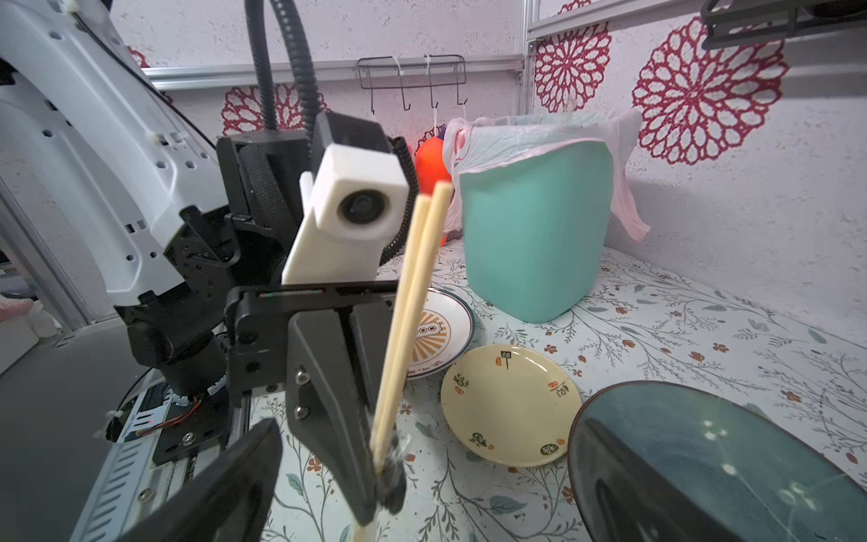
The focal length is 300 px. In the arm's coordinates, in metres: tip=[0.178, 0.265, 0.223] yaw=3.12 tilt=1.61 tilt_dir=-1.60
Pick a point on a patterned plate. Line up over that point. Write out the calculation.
Patterned plate: pixel (444, 334)
Going straight down, the gripper lands: below the image
Gap right in the image ≈ -0.001 m
Gap up in the image ≈ 0.311 m
Image right, in the arm's axes = (cos(yaw), sin(yaw)) = (cos(3.12), sin(3.12)) = (-1.000, 0.022)
Image up, in the arm's axes = (-sin(yaw), cos(yaw)) = (-0.022, -1.000)
Move = gap right · image right + gap up · image up = -0.001 · (-1.000, 0.022) + 0.311 · (-0.022, -1.000) = (-0.006, -0.311) m
Goal = tip + move = (0.178, 0.265) + (-0.006, -0.311) = (0.172, -0.046) m
Distance to move = √((-0.006)² + (-0.311)²) = 0.311 m
Lined up to begin with (within 0.02 m)? 0.311 ≥ 0.02, so no
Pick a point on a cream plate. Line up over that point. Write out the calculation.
Cream plate: pixel (510, 398)
Going straight down, the gripper lands: below the image
Gap right in the image ≈ 0.073 m
Gap up in the image ≈ 0.201 m
Image right, in the arm's axes = (cos(yaw), sin(yaw)) = (cos(3.12), sin(3.12)) = (-1.000, 0.022)
Image up, in the arm's axes = (-sin(yaw), cos(yaw)) = (-0.022, -1.000)
Move = gap right · image right + gap up · image up = 0.073 · (-1.000, 0.022) + 0.201 · (-0.022, -1.000) = (-0.077, -0.199) m
Goal = tip + move = (0.178, 0.265) + (-0.077, -0.199) = (0.101, 0.066) m
Distance to move = √((-0.077)² + (-0.199)²) = 0.213 m
Lined up to begin with (within 0.02 m)? 0.213 ≥ 0.02, so no
